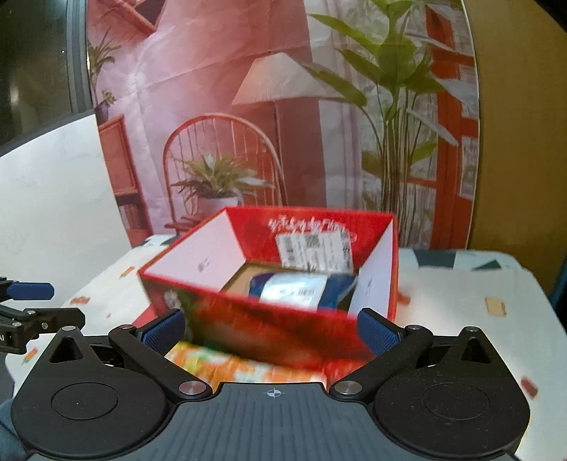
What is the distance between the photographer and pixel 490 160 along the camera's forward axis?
42.1cm

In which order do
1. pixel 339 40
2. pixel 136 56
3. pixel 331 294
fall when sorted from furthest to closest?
pixel 136 56 → pixel 339 40 → pixel 331 294

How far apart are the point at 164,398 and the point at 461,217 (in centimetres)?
69.2

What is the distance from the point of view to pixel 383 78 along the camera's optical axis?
0.455 meters

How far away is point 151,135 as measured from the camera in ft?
2.424

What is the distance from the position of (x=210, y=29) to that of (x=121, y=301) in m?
0.703

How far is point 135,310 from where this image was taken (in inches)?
17.40

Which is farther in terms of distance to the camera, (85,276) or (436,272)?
(85,276)

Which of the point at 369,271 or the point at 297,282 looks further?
the point at 297,282

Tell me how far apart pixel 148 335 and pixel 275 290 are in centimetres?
29.8

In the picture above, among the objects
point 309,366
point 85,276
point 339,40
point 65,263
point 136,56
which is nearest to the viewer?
point 309,366

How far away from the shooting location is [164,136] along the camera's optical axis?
726 millimetres

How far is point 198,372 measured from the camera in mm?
210

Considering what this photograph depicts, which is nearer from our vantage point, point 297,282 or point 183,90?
point 297,282

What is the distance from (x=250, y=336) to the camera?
0.267 metres

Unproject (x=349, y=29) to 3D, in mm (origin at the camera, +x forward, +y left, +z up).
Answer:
(419, -174, 483)

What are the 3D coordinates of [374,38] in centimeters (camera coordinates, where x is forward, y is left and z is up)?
(41.1, -22.5, 45.7)

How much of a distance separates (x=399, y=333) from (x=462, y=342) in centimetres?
2.7

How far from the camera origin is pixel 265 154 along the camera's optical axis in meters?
0.654

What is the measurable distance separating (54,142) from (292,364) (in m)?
1.293

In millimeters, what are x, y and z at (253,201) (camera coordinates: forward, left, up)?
(741, 50, 129)

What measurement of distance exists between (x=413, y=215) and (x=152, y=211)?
84.9 cm

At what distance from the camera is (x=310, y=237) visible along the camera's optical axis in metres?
0.433
